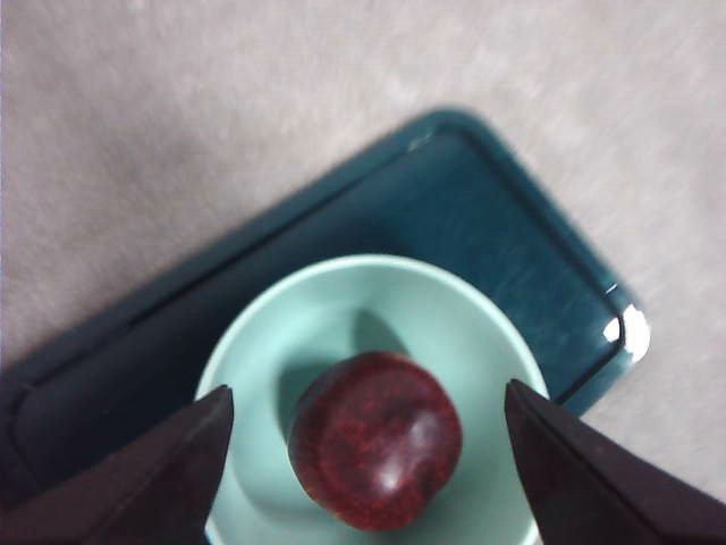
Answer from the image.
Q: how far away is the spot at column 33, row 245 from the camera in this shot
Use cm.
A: 22.5 centimeters
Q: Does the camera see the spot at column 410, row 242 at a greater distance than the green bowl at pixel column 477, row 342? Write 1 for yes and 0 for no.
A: 1
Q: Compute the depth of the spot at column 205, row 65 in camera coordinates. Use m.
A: 0.266 meters
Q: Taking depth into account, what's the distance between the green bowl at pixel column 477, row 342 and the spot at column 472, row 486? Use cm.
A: 5.5 centimeters
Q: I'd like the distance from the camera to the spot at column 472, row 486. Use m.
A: 0.198 meters
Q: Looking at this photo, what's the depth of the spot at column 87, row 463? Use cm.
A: 20.1 centimeters
